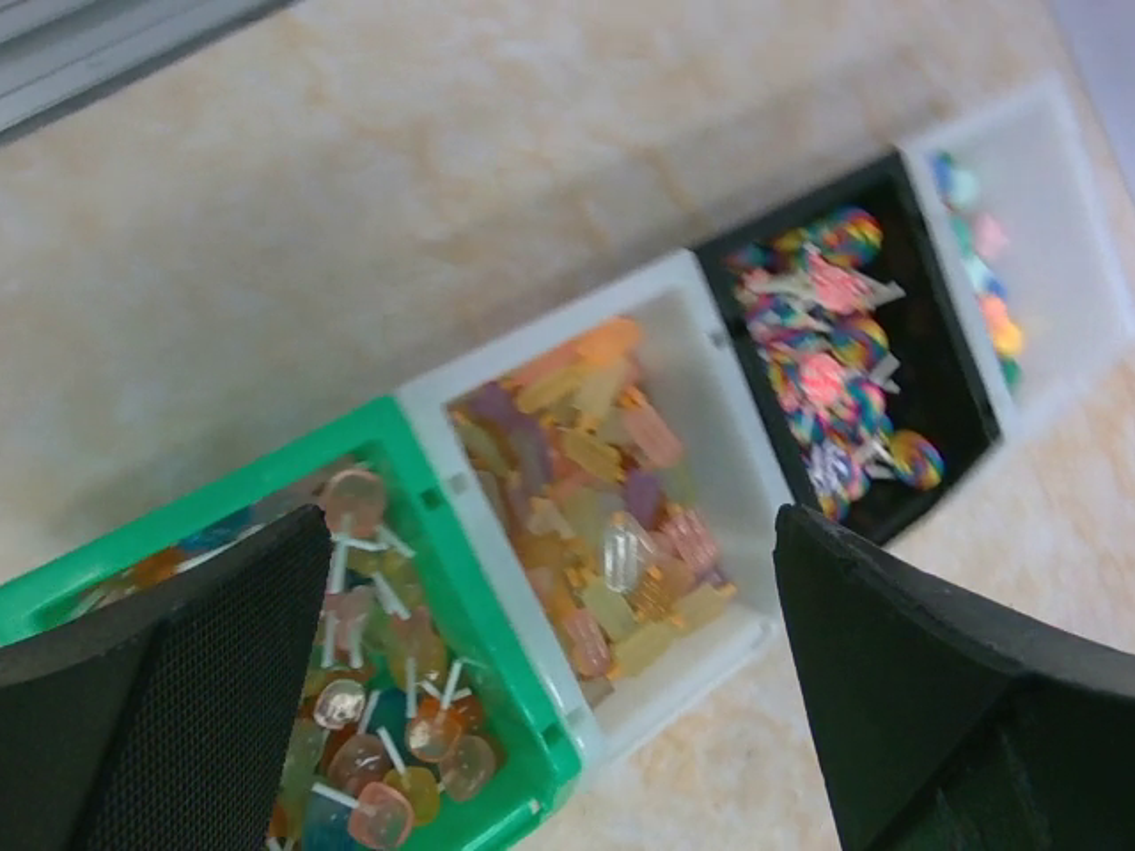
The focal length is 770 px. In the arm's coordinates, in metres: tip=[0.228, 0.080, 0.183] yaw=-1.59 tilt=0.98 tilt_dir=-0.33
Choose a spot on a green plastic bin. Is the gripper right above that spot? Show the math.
Green plastic bin: pixel (23, 607)
Where the gripper would land: (420, 499)
Gap right in the picture ≈ -0.103 m
Gap up in the picture ≈ -0.026 m
Picture right, in the arm's axes = (cos(yaw), sin(yaw)) = (cos(-1.59), sin(-1.59)) = (-0.019, -1.000)
Picture up, in the arm's axes = (-sin(yaw), cos(yaw)) = (1.000, -0.019)
Move = gap right × picture right + gap up × picture up = -0.103 × (-0.019, -1.000) + (-0.026) × (1.000, -0.019) = (-0.024, 0.103) m
Target = tip + move = (0.228, 0.080) + (-0.024, 0.103) = (0.204, 0.183) m
Length of the move = √((-0.024)² + 0.103²) = 0.106 m
Lined up (within 0.02 m)? 0.106 ≥ 0.02, so no
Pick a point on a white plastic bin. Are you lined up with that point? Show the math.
White plastic bin: pixel (697, 389)
Where the gripper would land: (420, 499)
Gap right in the picture ≈ 0.112 m
Gap up in the picture ≈ 0.039 m
Picture right, in the arm's axes = (cos(yaw), sin(yaw)) = (cos(-1.59), sin(-1.59)) = (-0.019, -1.000)
Picture up, in the arm's axes = (-sin(yaw), cos(yaw)) = (1.000, -0.019)
Move = gap right × picture right + gap up × picture up = 0.112 × (-0.019, -1.000) + 0.039 × (1.000, -0.019) = (0.037, -0.113) m
Target = tip + move = (0.228, 0.080) + (0.037, -0.113) = (0.265, -0.033) m
Length of the move = √(0.037² + (-0.113)²) = 0.119 m
Lined up (within 0.02 m)? 0.119 ≥ 0.02, so no
